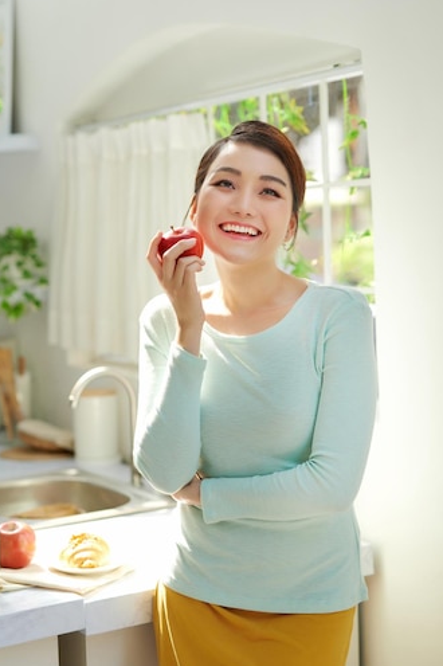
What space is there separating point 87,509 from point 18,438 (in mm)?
716

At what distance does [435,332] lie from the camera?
206 centimetres

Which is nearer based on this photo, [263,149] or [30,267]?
[263,149]

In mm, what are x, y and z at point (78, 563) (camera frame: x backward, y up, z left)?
(-2064, -453, 281)

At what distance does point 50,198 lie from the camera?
3.55 metres

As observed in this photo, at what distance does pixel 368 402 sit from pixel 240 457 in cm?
25

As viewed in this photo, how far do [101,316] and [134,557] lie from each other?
1.11 meters

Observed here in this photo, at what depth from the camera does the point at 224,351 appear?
1.85m

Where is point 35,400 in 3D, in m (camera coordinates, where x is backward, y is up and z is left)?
(-3.79, -0.25, 0.67)

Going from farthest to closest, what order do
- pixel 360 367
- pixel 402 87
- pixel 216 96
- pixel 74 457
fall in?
pixel 74 457, pixel 216 96, pixel 402 87, pixel 360 367

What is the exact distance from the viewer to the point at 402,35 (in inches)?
81.8

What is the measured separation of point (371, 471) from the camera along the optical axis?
226cm

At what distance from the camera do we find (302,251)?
2.68 metres

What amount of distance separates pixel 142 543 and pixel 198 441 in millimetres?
637

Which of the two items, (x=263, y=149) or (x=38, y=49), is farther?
(x=38, y=49)

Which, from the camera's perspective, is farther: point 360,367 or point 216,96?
point 216,96

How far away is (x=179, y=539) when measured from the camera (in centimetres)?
192

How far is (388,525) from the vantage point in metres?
2.22

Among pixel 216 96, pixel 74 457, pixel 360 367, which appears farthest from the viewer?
pixel 74 457

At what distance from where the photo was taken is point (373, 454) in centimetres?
225

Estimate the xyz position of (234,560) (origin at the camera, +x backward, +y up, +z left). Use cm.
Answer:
(-183, -40, -2)

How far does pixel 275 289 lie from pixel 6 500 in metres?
1.47

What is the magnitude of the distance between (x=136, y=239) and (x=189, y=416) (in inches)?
53.7
